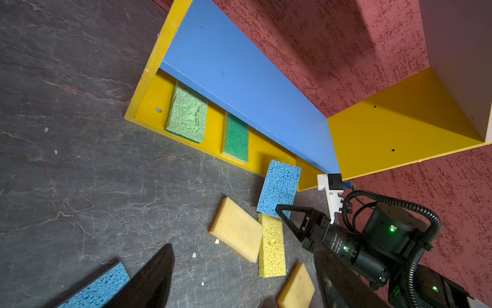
If a cloth is pulled across the picture starting from the left edge, which gets covered first: the yellow sponge at (272,252) or the green sponge at (187,119)?
Answer:
The green sponge.
Which gripper side, left or right, should face away from the yellow sponge at (272,252) for a sideways push, as the camera sees it?
Answer:
Left.
Cutting away the image from the top down, is the green sponge at (187,119) gone before the yellow sponge at (272,252)?
Answer:
Yes.
